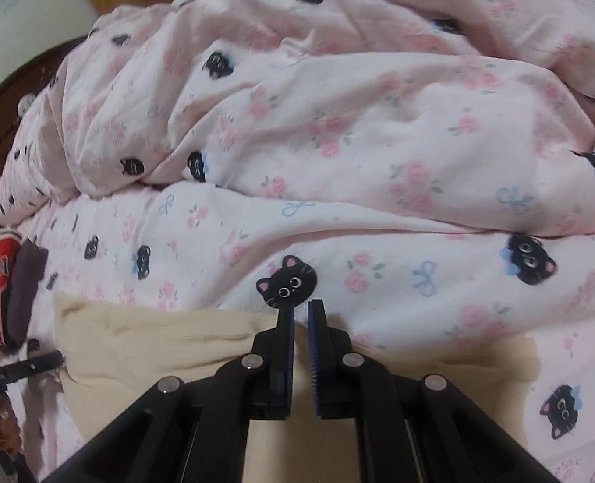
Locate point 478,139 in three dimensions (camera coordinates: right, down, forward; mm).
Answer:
(86, -49, 101)

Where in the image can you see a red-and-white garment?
(1,281)

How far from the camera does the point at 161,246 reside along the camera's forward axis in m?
0.21

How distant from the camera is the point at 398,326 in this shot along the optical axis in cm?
12.1

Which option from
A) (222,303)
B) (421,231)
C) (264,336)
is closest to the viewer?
(264,336)

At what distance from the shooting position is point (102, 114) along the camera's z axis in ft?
0.63

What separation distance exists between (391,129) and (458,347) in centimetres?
11.6

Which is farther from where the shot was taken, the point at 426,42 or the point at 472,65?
the point at 426,42

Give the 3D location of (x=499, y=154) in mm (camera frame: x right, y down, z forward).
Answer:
(95, -41, 96)

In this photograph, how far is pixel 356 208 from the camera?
0.453 feet

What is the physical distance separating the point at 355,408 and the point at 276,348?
0.112 feet

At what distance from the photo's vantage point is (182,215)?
201 mm

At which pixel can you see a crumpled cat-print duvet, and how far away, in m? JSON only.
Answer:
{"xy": [349, 97], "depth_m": 0.131}

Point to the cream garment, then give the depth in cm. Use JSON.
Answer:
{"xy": [152, 338], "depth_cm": 16.9}

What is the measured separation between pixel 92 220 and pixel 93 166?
0.11m

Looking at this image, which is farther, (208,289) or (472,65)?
(208,289)

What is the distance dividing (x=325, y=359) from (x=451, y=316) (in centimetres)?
6.9

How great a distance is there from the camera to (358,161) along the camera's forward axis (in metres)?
0.14

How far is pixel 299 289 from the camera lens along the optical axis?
0.474ft

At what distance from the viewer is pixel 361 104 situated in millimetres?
131
